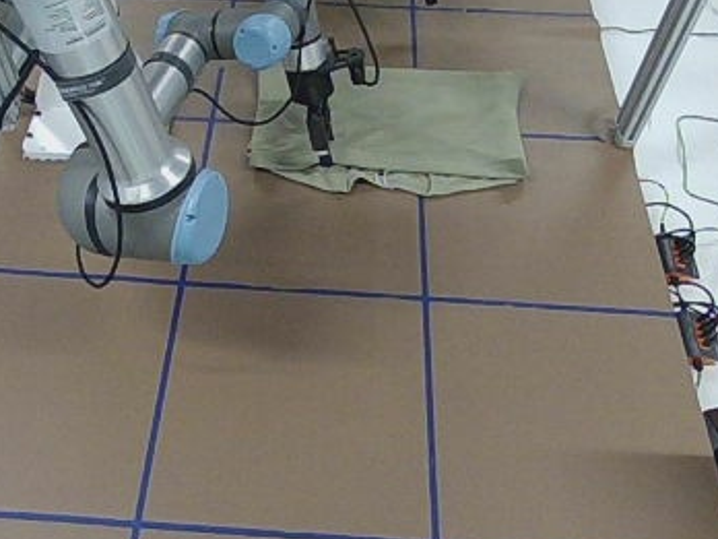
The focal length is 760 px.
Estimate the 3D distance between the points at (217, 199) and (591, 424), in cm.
63.7
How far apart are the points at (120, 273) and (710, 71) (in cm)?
141.9
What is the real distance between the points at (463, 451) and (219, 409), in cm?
35.6
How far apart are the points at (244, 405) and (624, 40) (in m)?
1.342
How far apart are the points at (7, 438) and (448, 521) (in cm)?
63.1
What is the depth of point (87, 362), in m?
1.166
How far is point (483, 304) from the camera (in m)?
1.233
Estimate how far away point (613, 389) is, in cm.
114.7
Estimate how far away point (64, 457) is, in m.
1.078
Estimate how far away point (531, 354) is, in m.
1.182
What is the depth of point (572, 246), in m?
1.305
